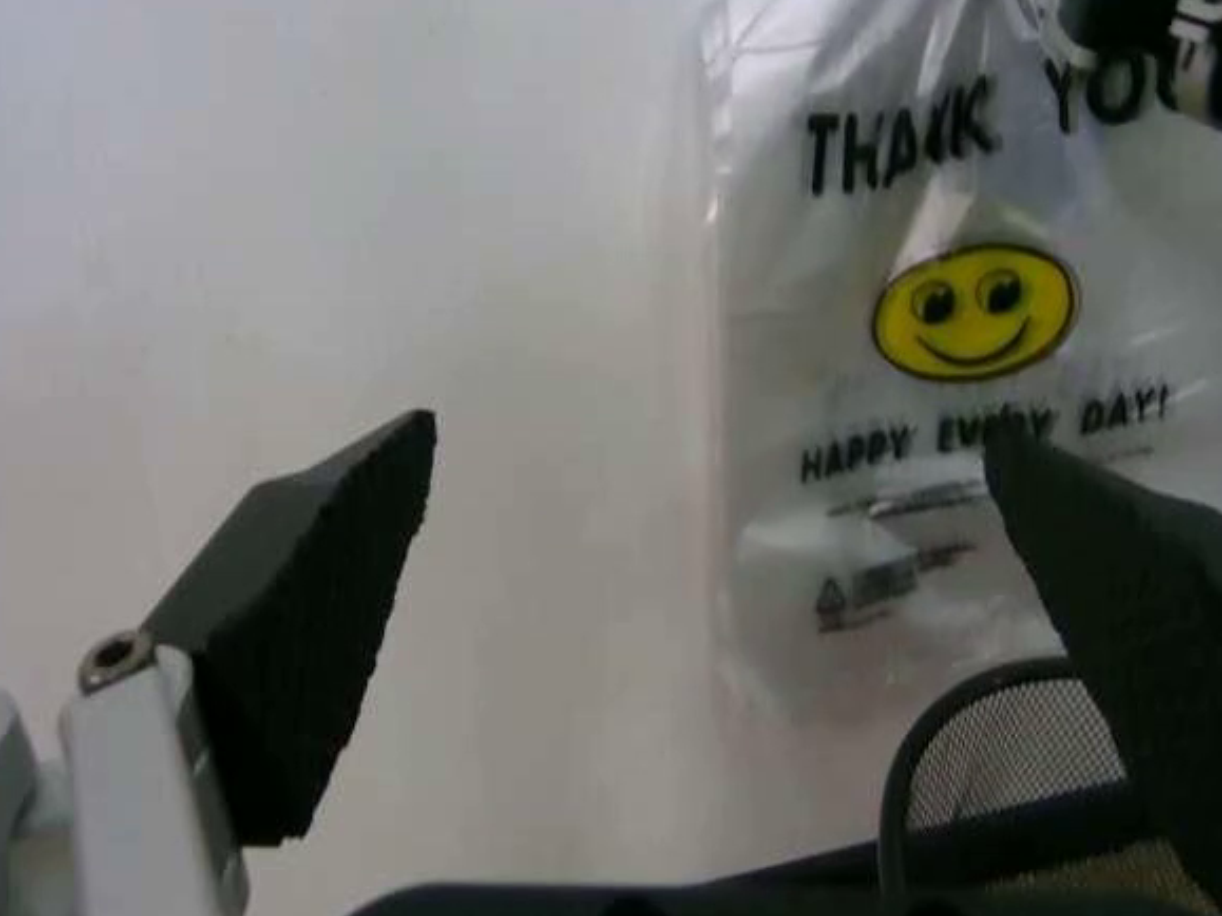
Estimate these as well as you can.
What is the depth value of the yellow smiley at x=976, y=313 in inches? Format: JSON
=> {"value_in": 15.3}
